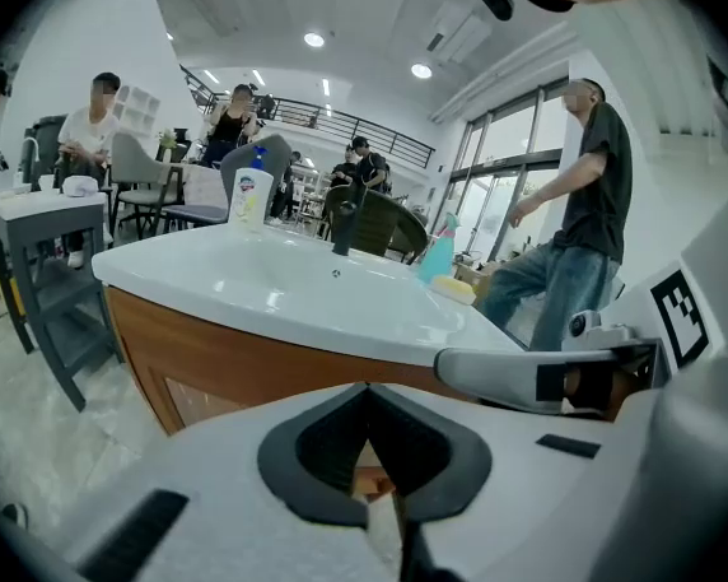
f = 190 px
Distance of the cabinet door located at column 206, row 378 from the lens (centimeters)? about 17.6 cm
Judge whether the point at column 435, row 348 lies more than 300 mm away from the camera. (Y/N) N
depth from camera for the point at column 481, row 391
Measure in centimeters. about 9.0 cm
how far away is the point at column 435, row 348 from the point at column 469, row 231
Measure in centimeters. about 433.9 cm
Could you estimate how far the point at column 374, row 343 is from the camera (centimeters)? about 18.3 cm
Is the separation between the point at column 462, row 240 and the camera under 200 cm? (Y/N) N
